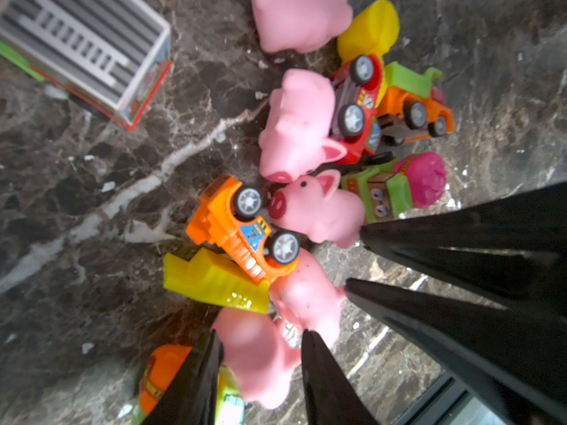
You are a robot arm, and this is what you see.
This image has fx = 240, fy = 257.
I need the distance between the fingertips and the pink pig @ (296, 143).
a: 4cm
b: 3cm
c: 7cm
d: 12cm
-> c
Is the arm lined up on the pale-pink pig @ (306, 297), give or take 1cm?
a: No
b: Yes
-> a
